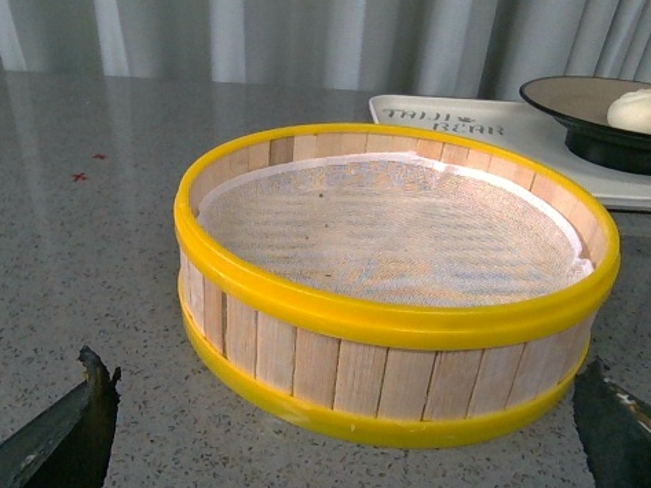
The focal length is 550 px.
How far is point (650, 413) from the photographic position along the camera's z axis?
0.286 ft

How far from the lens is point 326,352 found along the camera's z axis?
0.205 metres

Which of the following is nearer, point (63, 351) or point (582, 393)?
point (582, 393)

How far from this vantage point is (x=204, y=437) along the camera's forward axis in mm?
219

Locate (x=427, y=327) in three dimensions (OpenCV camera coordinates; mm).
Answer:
(36, 30, 195)

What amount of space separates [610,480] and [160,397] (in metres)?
0.192

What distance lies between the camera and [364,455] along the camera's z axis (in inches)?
8.62

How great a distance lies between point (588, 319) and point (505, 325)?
5.6 centimetres

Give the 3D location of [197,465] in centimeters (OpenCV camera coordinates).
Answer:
(-5.0, 8.7, 20.7)

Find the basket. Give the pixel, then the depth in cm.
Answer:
[388, 337], 19.5 cm

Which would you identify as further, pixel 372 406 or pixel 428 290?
pixel 428 290

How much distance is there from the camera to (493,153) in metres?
0.361

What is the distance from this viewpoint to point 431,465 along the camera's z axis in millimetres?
218

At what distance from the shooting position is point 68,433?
2.96 inches

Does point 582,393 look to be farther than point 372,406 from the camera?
No

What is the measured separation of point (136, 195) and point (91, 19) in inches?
16.77

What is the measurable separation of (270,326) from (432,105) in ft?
1.810

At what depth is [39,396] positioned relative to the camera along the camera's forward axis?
0.229 meters
